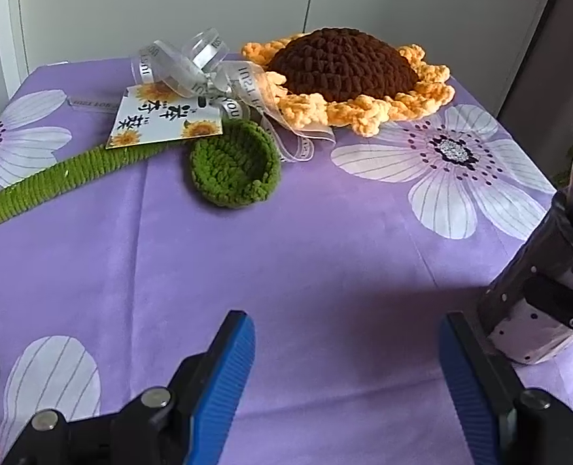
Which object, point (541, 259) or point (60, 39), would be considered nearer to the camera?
point (541, 259)

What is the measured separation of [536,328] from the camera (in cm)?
19.4

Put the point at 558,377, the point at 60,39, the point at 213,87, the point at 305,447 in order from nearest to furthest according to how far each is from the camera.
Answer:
the point at 305,447 < the point at 558,377 < the point at 213,87 < the point at 60,39

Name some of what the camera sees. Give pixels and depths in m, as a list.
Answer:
- crocheted sunflower (350, 74): 0.312 m
- purple floral cloth (350, 249): 0.274 m

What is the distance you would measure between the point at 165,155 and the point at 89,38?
452mm

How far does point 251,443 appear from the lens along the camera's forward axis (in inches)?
7.10

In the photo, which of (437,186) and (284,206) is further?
(437,186)

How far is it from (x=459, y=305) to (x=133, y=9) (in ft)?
2.132

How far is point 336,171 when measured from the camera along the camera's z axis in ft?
1.089

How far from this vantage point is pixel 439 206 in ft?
1.042

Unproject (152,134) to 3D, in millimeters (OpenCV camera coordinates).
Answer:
(-103, -73, 286)

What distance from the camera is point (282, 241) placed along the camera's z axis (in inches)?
10.75

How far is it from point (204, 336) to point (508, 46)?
2.949 ft

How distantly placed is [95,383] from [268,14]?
0.636m

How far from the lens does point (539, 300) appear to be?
178 mm

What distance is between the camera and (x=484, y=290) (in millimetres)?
260

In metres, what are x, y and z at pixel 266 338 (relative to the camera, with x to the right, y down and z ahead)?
(-0.012, 0.060, 0.222)

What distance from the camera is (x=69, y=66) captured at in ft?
1.377
